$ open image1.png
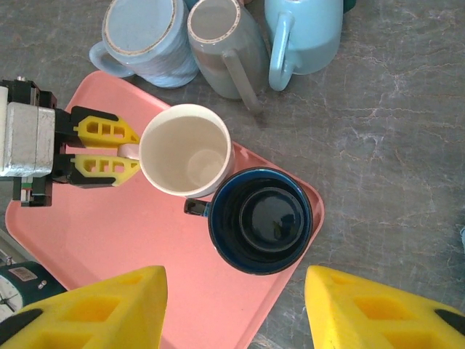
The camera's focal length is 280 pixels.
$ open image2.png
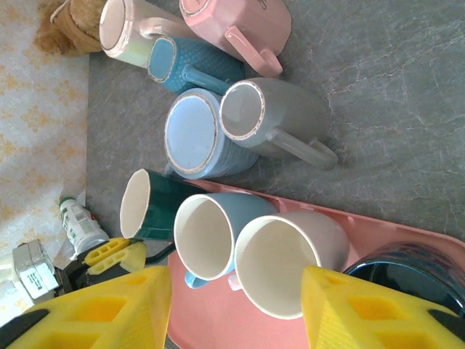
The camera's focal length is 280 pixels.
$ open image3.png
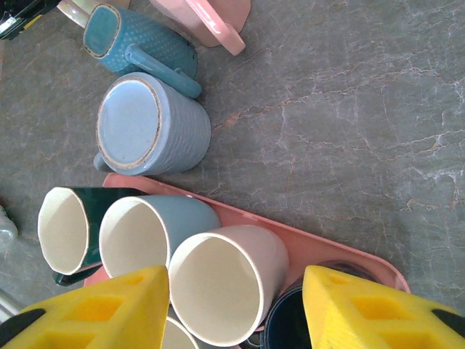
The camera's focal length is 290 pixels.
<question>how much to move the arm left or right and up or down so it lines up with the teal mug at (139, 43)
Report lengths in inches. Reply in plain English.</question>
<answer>The alignment correction needed for the teal mug at (139, 43) in the end effector's frame is 3.7 inches to the left and 2.5 inches up.</answer>
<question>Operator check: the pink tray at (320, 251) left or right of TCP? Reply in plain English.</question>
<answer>With respect to the fingers, the pink tray at (320, 251) is located on the right.</answer>
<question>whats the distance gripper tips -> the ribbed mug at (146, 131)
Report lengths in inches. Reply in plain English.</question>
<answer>The ribbed mug at (146, 131) lies roughly 8.2 inches from the fingertips.</answer>
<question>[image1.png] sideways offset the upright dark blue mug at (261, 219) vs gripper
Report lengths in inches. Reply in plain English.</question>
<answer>The TCP must translate sideways to align with the upright dark blue mug at (261, 219), by 1.1 inches to the right.</answer>
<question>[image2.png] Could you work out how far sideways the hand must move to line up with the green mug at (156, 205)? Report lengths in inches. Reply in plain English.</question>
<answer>Measured sideways from the fingers, the position of the green mug at (156, 205) is 3.4 inches to the left.</answer>
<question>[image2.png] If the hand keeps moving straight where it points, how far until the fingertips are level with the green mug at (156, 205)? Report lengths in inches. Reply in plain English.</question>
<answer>Looking down the gripper's axis, the fingertips are behind the green mug at (156, 205) by 7.6 inches.</answer>
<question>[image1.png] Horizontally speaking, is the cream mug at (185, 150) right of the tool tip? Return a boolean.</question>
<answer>False</answer>
